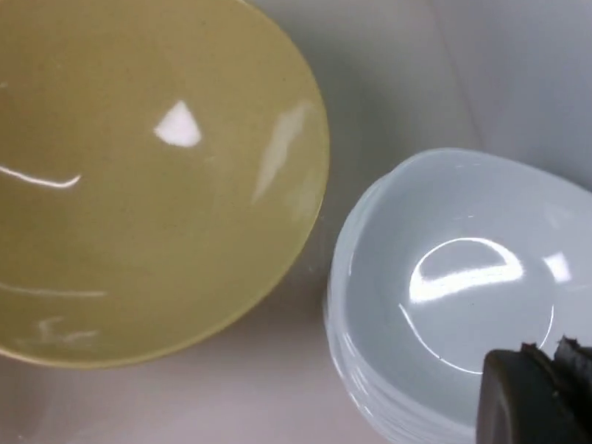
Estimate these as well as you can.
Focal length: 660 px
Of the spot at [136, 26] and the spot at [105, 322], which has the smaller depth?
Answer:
The spot at [105, 322]
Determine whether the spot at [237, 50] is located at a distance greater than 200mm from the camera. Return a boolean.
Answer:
True
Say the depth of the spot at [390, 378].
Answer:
293mm
